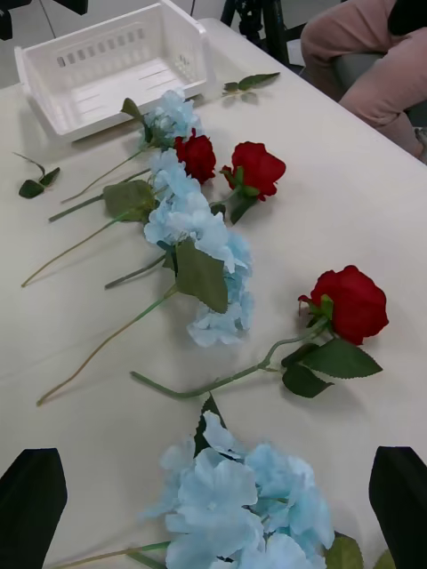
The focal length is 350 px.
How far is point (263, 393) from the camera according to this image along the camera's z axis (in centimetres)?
38.1

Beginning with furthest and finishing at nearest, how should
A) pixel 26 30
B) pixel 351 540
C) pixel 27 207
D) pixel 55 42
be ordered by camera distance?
1. pixel 26 30
2. pixel 55 42
3. pixel 27 207
4. pixel 351 540

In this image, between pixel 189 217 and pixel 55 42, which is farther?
pixel 55 42

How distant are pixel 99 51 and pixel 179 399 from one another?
2.756ft

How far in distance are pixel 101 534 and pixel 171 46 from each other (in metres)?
0.962

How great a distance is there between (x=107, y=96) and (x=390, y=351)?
31.79 inches

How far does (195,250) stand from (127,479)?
0.796 ft

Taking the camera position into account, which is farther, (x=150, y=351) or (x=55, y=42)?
(x=55, y=42)

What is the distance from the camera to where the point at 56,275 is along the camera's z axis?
527 millimetres

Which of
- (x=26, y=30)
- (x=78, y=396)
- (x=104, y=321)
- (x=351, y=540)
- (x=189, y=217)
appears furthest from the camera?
(x=26, y=30)

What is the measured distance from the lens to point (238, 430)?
1.189 ft

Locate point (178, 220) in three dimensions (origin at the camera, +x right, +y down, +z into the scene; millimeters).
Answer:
(-31, -66, 358)

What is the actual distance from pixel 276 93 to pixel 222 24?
16.97 inches

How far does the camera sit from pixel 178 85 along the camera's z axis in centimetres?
79.4

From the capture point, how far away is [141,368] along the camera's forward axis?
0.419m

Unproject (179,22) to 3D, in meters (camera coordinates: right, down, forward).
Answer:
(-0.065, -0.575, 0.755)

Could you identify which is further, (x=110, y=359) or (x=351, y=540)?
(x=110, y=359)

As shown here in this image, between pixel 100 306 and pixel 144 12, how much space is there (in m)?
0.737

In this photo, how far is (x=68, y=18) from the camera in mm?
1907

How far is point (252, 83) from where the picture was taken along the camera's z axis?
2.467ft

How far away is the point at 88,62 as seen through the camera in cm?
83.0

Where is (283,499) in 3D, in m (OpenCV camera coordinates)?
(0.058, 0.166, 0.270)

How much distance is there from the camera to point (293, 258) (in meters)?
0.477
